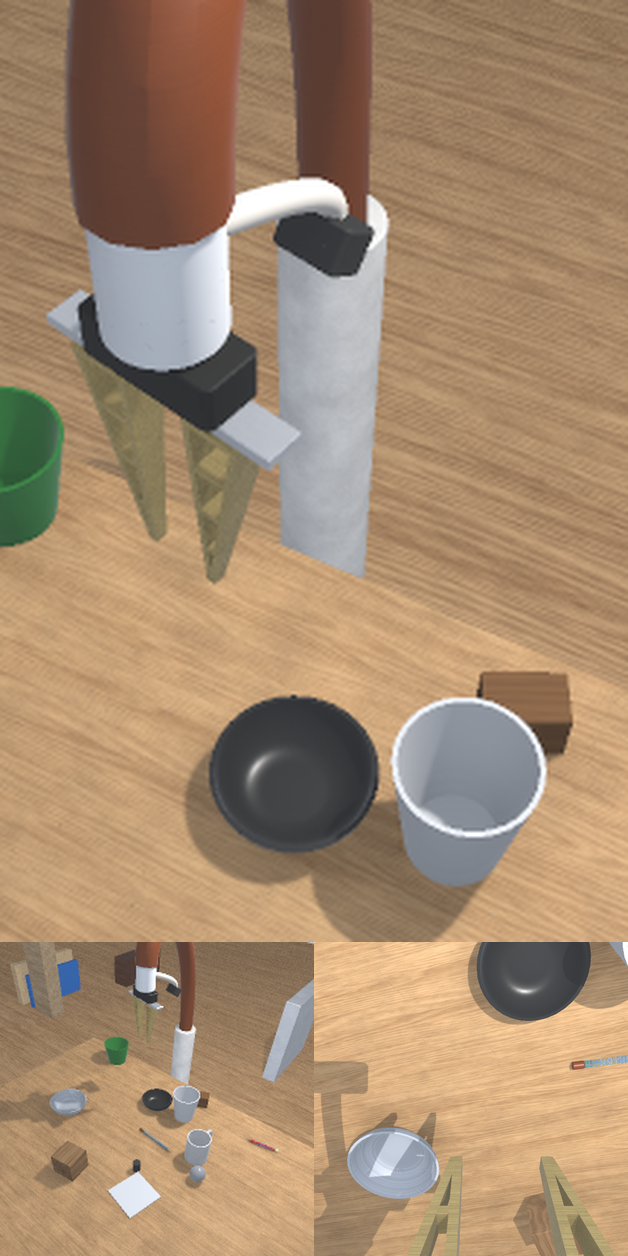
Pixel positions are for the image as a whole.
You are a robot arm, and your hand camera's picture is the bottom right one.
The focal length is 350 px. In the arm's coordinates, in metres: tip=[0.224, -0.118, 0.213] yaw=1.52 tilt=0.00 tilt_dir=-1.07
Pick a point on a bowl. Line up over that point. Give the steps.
Bowl: at (532, 971)
Spot straight below the gripper: (487, 993)
Offset right in the picture ≈ 0.043 m
Offset up in the picture ≈ 0.022 m
Picture right, in the arm's axes = (cos(yaw), sin(yaw)) = (cos(1.52), sin(1.52)) = (0.051, 0.999)
Picture up, in the arm's axes = (-sin(yaw), cos(yaw)) = (-0.999, 0.051)
Move = offset right × picture right + offset up × picture up = 0.043 × (0.051, 0.999) + 0.022 × (-0.999, 0.051) = (-0.020, 0.044) m
Goal = tip + move = (0.224, -0.118) + (-0.020, 0.044) = (0.204, -0.074) m
Distance to move = √((-0.020)² + 0.044²) = 0.048 m
Lined up before the move (within 0.02 m)? 0.048 ≥ 0.02, so no
